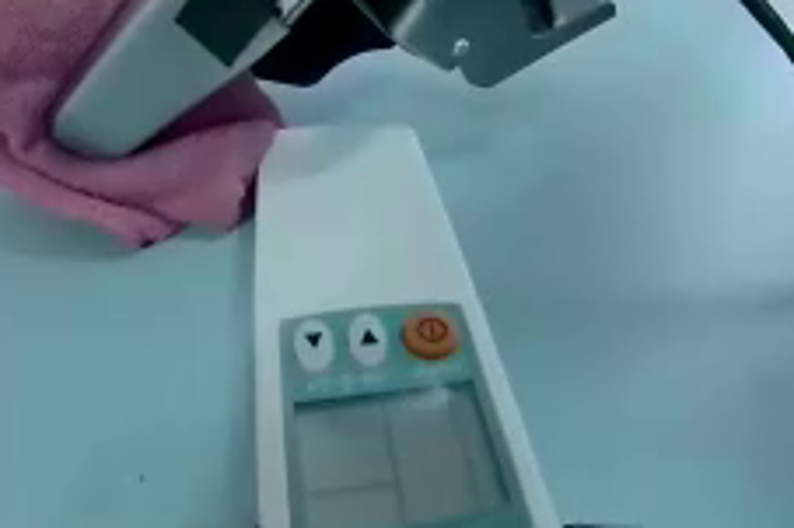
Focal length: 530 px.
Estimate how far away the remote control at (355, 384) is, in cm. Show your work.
True size ≈ 5.3 cm
Opposite edges: (256, 397), (503, 366)
Apparent size = sqrt((503 - 256)^2 + (397 - 366)^2) = 249 px
Depth = focal length * true size / apparent size = 530 * 5.3 / 249 = 11.3 cm
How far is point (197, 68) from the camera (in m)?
0.127
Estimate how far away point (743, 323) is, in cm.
16.6
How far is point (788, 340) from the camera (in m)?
0.162
